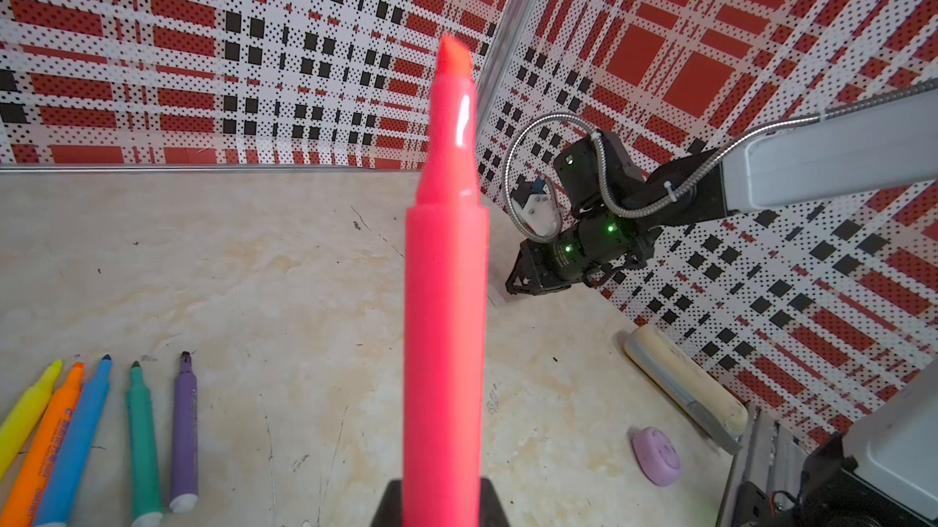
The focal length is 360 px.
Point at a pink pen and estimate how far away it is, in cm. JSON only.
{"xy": [446, 219], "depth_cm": 5.6}
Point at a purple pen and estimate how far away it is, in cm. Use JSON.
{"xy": [185, 389], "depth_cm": 28.0}
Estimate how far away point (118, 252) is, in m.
0.360
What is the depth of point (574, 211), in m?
0.424
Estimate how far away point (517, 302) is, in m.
0.559
